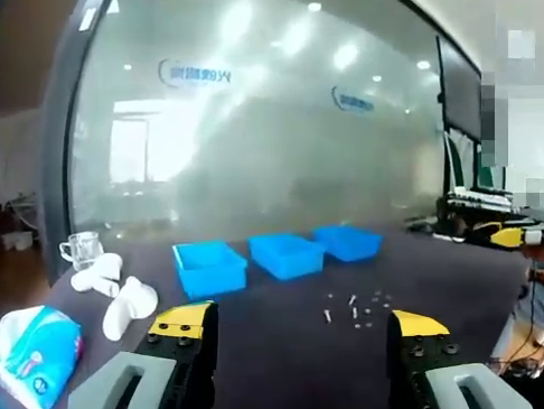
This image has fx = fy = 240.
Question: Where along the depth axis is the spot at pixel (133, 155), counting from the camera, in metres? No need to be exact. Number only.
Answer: 0.60

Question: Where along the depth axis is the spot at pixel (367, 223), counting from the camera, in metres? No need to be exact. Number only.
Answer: 0.98

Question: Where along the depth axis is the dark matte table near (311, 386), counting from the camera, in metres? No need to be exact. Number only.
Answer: 0.18

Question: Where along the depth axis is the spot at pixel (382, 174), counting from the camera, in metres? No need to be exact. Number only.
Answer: 1.00

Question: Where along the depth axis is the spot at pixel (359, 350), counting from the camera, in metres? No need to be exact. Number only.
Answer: 0.23

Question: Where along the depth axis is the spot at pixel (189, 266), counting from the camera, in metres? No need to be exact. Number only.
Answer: 0.49

